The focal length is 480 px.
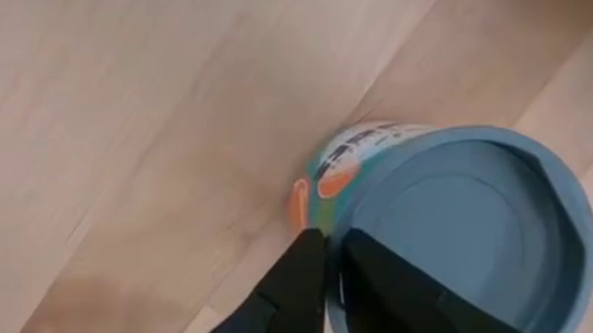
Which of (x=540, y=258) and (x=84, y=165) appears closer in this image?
(x=540, y=258)

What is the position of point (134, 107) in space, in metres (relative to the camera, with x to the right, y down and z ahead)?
(-0.052, -0.019, 0.154)

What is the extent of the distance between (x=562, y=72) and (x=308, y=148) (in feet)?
0.293

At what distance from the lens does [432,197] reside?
11.7cm

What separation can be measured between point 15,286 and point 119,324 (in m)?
0.038

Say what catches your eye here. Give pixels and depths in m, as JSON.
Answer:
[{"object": "orange-labelled can", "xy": [473, 233], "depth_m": 0.121}]

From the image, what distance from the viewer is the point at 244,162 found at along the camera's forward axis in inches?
6.29

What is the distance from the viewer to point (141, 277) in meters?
0.163

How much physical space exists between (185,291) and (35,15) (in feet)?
0.332

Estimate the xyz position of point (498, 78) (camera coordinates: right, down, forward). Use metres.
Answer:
(0.067, -0.029, 0.162)

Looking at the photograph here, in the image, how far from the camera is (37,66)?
14.9 cm

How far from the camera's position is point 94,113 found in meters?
0.153

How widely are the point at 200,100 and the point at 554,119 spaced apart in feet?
0.393

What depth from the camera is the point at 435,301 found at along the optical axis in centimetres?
7.2

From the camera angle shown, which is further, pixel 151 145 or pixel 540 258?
pixel 151 145

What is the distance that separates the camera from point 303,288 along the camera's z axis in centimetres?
7.7

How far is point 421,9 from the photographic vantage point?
15.7cm
